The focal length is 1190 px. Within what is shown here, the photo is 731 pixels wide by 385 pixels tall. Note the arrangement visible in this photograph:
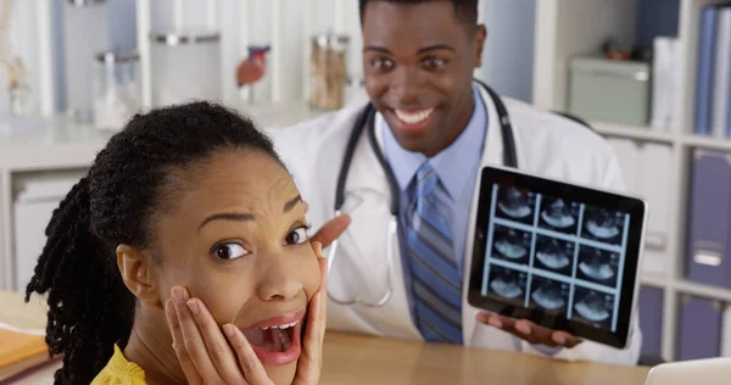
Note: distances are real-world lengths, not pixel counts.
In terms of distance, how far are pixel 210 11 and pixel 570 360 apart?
1.78 meters

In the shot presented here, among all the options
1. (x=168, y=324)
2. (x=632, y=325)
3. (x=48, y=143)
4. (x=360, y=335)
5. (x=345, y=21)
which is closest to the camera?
(x=168, y=324)

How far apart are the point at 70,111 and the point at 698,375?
2.15m

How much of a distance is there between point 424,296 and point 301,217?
811 millimetres

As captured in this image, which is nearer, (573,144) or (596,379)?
(596,379)

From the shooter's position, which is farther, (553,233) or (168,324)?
(553,233)

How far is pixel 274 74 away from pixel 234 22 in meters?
0.18

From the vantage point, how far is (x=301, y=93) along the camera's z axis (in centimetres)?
329

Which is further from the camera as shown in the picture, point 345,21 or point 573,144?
point 345,21

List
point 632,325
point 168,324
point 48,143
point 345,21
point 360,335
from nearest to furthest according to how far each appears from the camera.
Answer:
point 168,324
point 632,325
point 360,335
point 48,143
point 345,21

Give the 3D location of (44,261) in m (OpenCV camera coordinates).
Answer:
(-0.35, 0.08, 1.32)

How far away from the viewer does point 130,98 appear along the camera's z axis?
288 centimetres

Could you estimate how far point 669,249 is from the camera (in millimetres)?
2824

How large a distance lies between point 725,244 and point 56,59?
1.71 meters

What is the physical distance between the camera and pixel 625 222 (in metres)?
1.48

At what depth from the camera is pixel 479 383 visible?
5.13 feet

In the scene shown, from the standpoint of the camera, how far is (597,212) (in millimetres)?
1498

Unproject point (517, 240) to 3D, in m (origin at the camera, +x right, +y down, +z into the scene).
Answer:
(0.20, 0.06, 1.59)

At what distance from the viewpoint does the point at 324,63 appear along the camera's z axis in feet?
10.2

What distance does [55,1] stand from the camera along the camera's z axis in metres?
2.99

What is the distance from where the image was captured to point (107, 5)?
10.1 feet

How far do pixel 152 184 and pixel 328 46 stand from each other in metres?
1.97

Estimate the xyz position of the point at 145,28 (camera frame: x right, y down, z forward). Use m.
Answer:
(-0.57, -0.43, 3.10)
